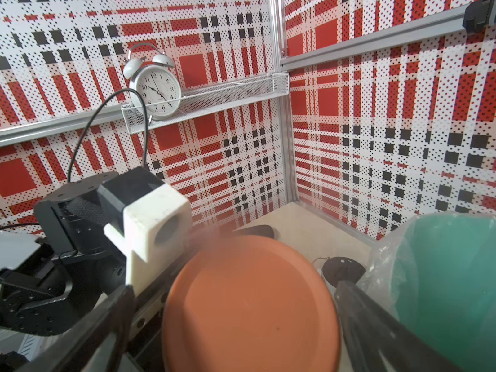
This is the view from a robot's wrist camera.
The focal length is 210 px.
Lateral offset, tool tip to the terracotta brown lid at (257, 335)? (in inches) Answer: right 0.4 in
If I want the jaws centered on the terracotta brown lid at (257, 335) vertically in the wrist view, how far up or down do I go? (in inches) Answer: down 0.1 in
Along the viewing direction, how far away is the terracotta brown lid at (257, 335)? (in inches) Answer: ~3.4 in
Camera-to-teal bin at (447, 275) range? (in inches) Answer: ~9.6 in
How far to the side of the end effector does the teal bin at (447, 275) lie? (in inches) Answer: right 9.8 in
